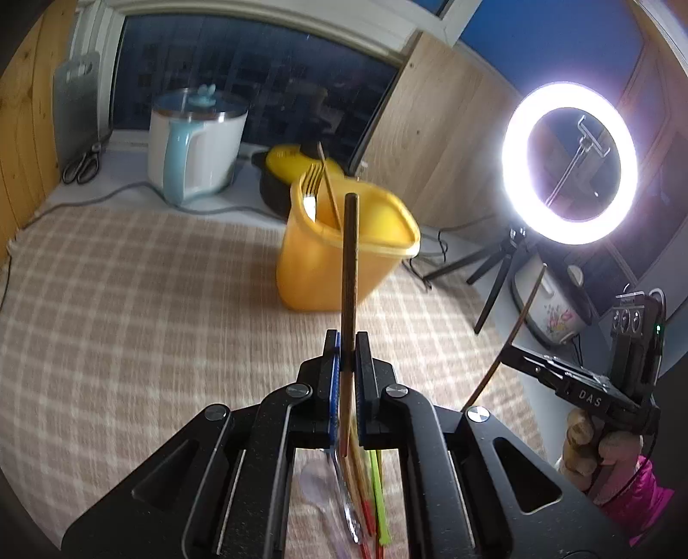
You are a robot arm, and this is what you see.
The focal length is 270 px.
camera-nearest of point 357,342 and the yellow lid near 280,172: point 357,342
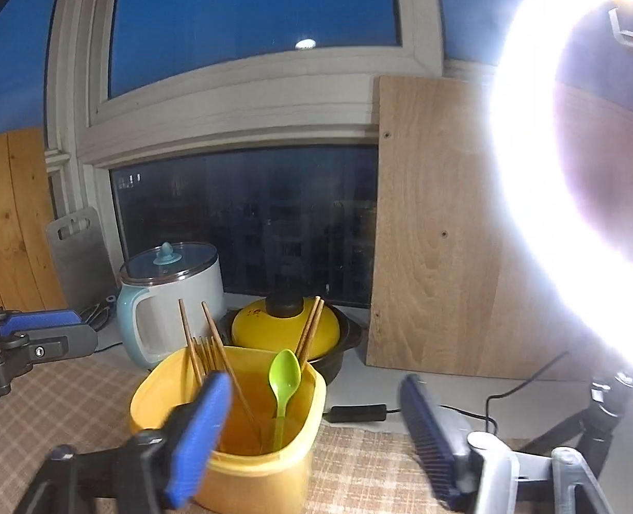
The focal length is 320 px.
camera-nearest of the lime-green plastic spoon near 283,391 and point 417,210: the lime-green plastic spoon near 283,391
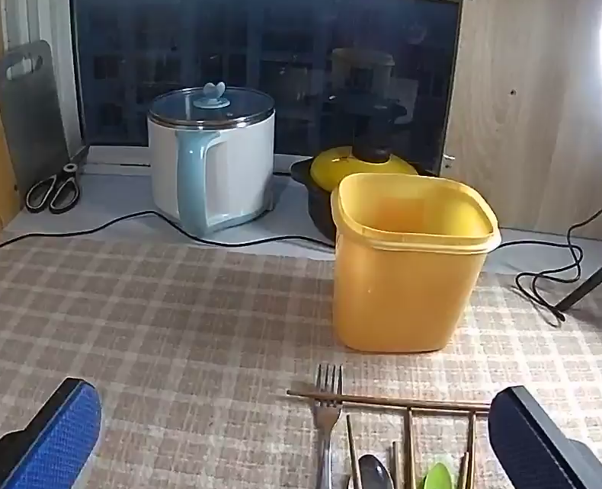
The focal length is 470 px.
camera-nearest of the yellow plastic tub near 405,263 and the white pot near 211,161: the yellow plastic tub
